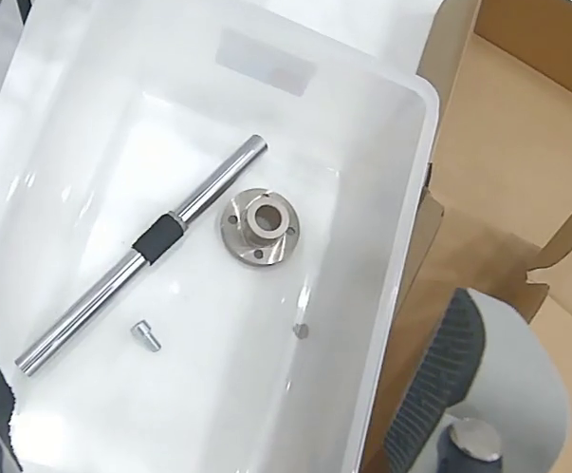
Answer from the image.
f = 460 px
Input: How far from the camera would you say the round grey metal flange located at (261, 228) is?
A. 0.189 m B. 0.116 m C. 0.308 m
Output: C. 0.308 m
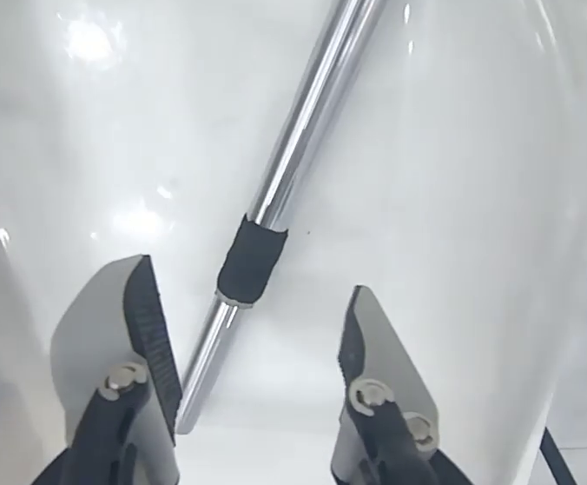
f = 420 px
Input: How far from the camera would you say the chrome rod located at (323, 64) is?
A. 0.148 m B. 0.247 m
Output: A. 0.148 m
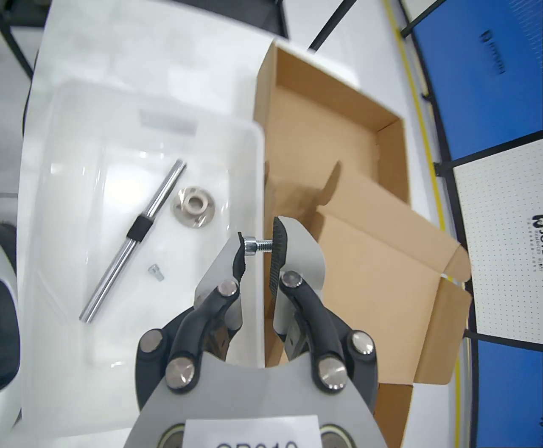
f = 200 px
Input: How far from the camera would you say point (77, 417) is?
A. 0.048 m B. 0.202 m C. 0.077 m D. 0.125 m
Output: B. 0.202 m
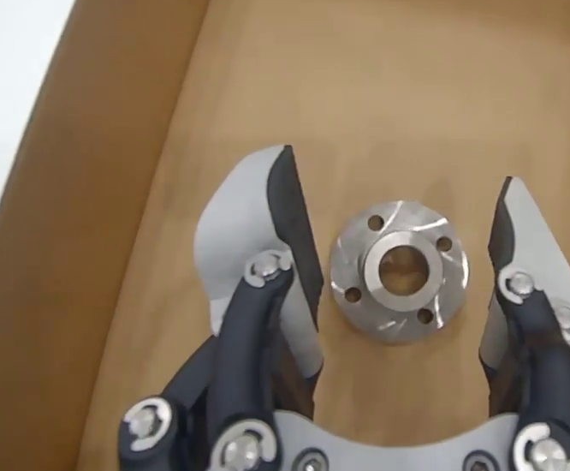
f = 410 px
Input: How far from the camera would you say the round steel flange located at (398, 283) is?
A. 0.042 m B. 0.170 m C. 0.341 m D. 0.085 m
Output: B. 0.170 m
